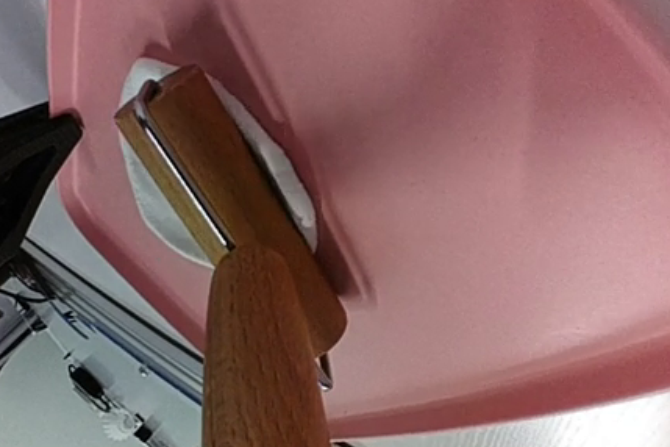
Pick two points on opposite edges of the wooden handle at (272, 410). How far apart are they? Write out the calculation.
Physical span ≈ 2.3 cm
Endpoints: (204, 417), (322, 406)
Span in pixels = √((322 − 204)² + (417 − 406)²) = 119 px
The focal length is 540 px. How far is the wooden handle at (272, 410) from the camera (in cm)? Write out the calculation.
Distance = focal length × physical span / span in pixels = 540 × 2.3 / 119 = 10.4 cm
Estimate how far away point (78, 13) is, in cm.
18.8
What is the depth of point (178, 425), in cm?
65.2
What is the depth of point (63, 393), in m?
1.563
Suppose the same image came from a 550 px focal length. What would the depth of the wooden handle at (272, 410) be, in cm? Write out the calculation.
Distance = focal length × physical span / span in pixels = 550 × 2.3 / 119 = 10.6 cm
